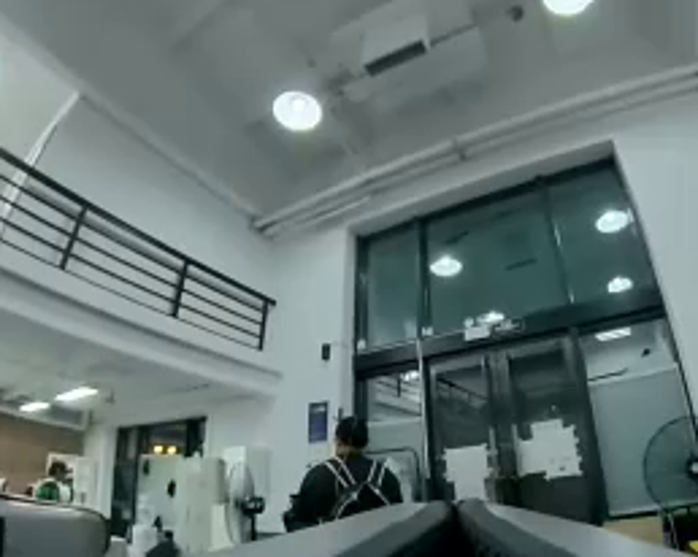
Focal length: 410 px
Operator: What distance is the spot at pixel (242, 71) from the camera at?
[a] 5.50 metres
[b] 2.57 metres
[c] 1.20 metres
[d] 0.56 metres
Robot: a
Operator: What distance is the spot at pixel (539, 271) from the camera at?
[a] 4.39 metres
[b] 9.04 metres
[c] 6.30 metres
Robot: a
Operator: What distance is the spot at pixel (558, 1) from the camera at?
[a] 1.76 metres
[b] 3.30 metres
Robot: b
